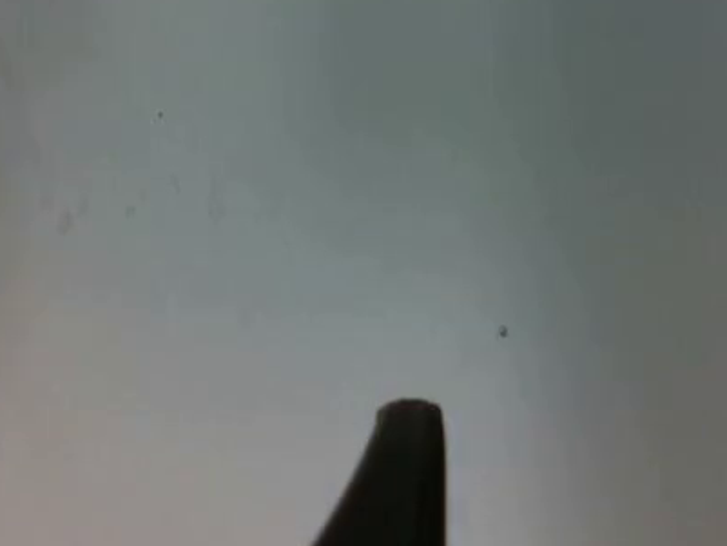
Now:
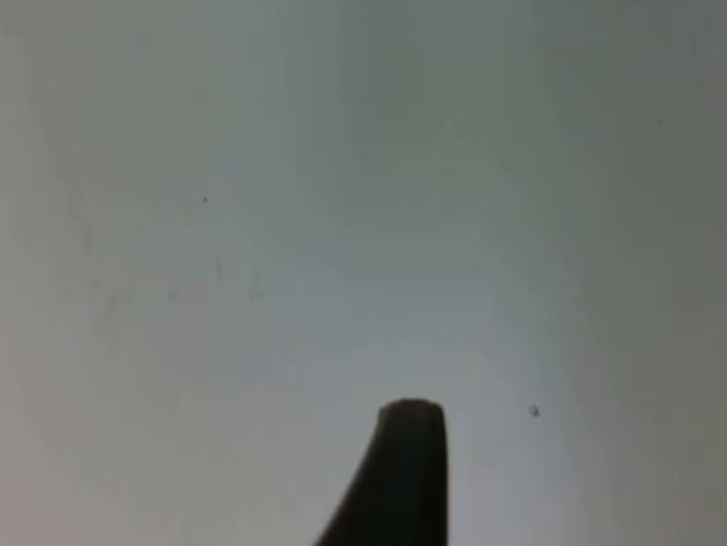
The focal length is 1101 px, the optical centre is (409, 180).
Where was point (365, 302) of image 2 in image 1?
[328, 220]
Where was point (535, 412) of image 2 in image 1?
[504, 332]
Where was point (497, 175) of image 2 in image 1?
[466, 89]
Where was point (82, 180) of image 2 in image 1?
[31, 93]
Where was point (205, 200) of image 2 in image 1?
[161, 114]
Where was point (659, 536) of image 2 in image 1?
[625, 457]
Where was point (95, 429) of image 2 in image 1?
[48, 350]
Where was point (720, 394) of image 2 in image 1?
[690, 315]
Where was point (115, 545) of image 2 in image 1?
[70, 468]
